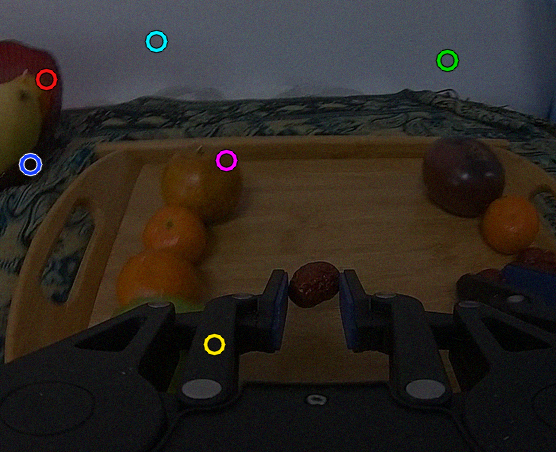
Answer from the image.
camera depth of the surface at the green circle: 0.513 metres
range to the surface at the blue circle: 0.299 metres
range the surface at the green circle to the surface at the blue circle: 0.578 metres
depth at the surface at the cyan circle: 0.464 metres
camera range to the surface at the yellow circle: 0.079 metres
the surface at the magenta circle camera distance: 0.237 metres
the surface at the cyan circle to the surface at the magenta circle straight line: 0.339 metres
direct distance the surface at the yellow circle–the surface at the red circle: 0.390 metres
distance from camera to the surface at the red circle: 0.333 metres
